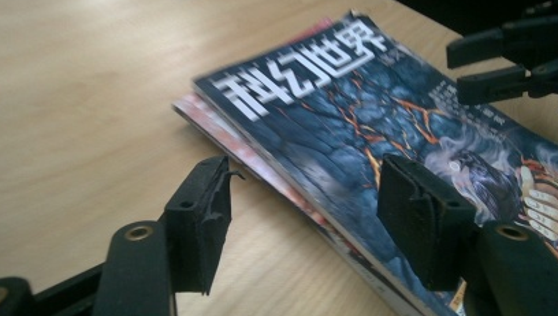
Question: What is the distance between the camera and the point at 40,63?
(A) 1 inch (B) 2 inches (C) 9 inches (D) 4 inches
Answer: (C)

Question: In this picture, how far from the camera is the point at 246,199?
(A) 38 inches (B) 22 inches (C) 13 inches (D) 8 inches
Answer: (D)

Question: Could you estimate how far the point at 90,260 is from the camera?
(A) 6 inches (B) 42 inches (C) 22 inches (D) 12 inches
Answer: (A)

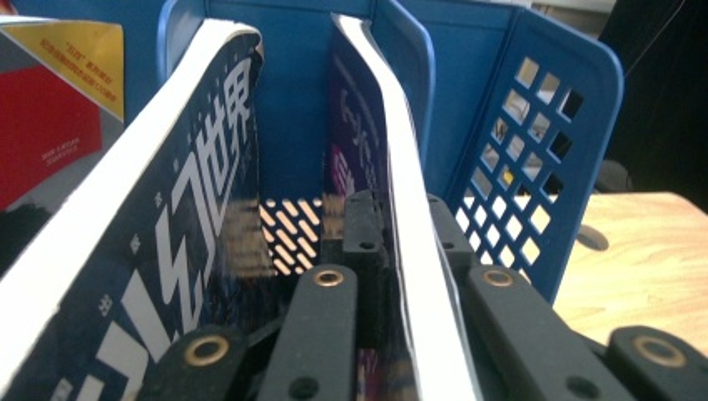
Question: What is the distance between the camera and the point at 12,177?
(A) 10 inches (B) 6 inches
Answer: (B)

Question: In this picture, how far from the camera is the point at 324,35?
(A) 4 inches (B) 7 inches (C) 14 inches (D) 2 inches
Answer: (B)

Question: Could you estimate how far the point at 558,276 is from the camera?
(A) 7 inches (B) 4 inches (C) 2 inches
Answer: (A)

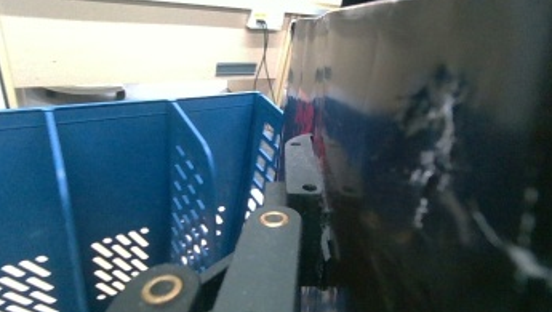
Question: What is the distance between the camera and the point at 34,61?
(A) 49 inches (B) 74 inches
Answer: (A)

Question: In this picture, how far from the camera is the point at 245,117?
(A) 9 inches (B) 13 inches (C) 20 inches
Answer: (B)

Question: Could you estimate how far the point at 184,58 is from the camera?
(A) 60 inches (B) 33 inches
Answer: (A)

